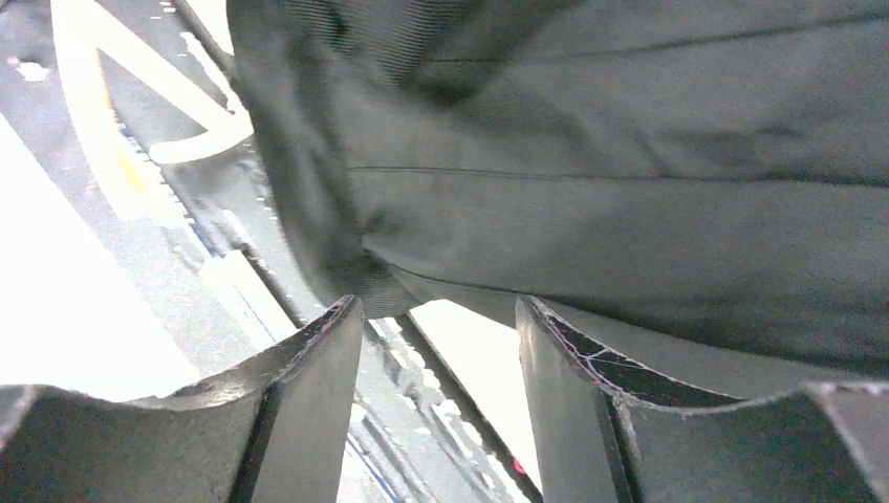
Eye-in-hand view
teleop check: sideways distance from claw to the plain black garment at column 612, row 157? Answer: Best guess: 6.9 cm right.
How much does the wrist need to advance for the fingertips to be even with the plain black garment at column 612, row 157? Answer: Around 6.1 cm to go.
